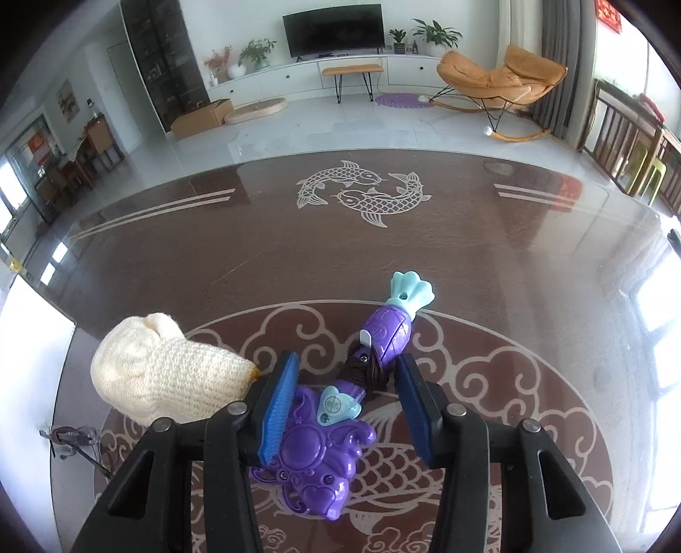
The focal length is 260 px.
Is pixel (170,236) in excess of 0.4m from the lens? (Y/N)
N

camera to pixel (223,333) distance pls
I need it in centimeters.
16.0cm

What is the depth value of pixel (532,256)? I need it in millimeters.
165mm

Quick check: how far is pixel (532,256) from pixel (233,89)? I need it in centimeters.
290.0cm

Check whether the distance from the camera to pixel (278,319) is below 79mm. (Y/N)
N

